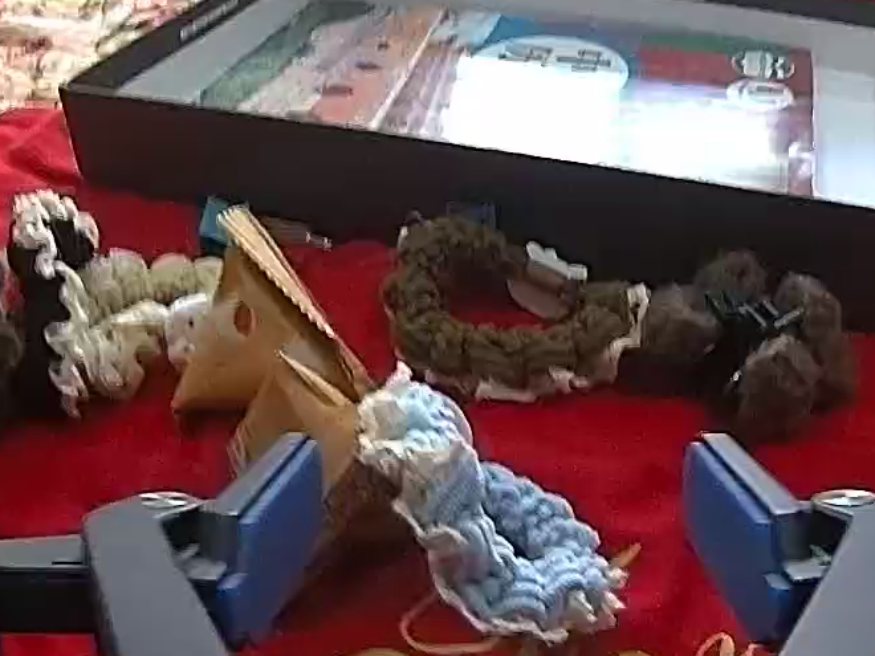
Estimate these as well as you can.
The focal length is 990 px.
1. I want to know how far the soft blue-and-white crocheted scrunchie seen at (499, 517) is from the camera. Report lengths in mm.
194
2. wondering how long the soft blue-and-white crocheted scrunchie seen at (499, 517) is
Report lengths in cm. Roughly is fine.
7
